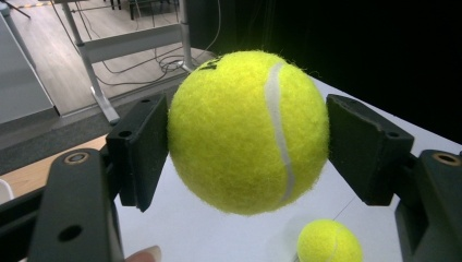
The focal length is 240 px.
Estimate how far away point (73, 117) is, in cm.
159.1
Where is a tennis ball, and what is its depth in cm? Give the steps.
Position in the image: (328, 242)
Endpoints: (298, 240), (357, 240)
Apparent size = 357 − 298 = 59 px
True size ≈ 6.2 cm
Distance = focal length × true size ÷ apparent size = 240 × 6.2 ÷ 59 = 25.2 cm
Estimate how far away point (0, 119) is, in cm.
141.7
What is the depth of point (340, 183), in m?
0.379
